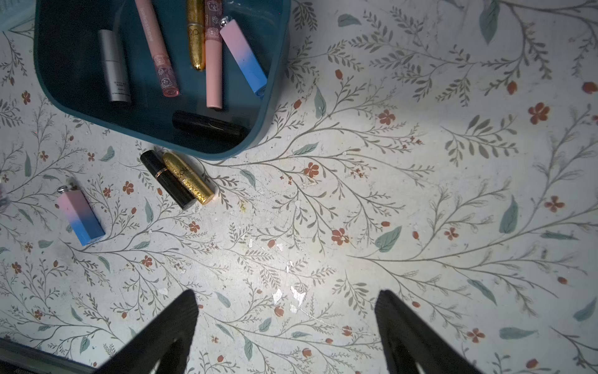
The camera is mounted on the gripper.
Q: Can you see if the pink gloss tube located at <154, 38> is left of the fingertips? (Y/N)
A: Y
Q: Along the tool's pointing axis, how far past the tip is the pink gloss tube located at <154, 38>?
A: 20.7 cm
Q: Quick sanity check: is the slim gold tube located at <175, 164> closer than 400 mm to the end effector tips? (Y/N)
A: Y
